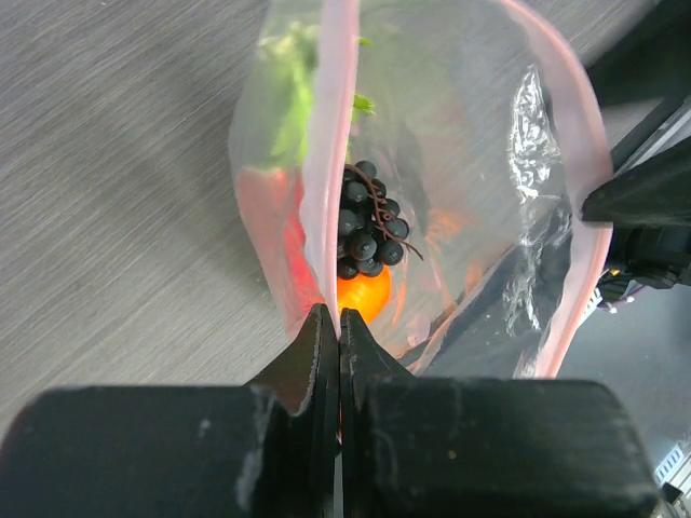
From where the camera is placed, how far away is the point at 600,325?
604mm

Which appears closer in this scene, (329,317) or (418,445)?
(418,445)

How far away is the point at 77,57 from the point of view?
34.1 centimetres

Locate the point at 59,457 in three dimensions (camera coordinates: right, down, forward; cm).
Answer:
(-2.1, 1.4, 3.0)

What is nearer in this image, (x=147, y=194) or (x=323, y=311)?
(x=323, y=311)

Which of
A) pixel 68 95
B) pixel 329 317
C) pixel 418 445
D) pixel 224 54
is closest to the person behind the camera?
pixel 418 445

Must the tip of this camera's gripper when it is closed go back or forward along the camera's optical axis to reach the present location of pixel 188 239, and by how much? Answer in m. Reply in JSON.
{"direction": "forward", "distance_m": 0.242}

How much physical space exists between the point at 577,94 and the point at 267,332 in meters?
0.34

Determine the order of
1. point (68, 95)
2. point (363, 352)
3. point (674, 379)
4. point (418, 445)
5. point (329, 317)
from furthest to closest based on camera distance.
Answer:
1. point (674, 379)
2. point (68, 95)
3. point (329, 317)
4. point (363, 352)
5. point (418, 445)

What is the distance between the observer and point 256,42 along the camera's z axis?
0.39m

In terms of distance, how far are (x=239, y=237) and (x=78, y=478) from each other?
15.31 inches

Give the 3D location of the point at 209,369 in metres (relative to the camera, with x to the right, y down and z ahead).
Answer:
(-0.134, 0.106, 0.415)

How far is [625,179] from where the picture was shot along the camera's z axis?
0.13m

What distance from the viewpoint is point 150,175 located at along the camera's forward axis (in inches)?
14.66

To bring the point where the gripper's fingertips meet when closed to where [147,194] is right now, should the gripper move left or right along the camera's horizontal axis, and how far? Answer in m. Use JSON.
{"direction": "left", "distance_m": 0.173}

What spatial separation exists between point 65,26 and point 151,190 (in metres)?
0.14

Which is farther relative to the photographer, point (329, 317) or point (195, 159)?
point (195, 159)

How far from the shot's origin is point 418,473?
0.03 meters

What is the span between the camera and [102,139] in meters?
0.35

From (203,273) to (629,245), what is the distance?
1.595ft

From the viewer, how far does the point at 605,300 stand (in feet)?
1.97

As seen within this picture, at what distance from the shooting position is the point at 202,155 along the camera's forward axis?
38.6cm

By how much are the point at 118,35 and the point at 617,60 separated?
0.37 meters

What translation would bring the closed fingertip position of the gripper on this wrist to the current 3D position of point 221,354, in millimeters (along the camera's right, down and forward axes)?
(-120, 74, 268)

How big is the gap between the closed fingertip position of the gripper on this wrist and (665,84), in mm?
156

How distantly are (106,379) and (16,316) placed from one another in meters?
0.09

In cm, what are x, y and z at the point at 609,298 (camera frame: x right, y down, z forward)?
(37.5, 5.3, 59.9)
